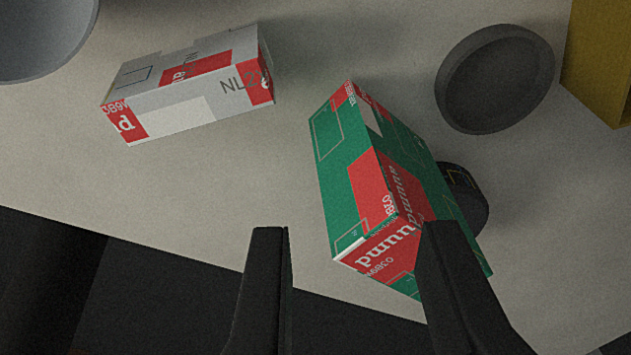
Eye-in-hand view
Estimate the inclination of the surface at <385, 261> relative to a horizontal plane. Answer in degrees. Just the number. 0
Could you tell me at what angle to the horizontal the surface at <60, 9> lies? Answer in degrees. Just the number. 49
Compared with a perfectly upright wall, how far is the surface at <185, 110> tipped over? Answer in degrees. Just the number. 90
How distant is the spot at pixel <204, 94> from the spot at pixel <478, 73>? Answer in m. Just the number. 0.175
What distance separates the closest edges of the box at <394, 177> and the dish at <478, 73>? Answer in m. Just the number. 0.022
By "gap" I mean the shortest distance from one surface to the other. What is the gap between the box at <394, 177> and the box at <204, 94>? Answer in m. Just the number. 0.044
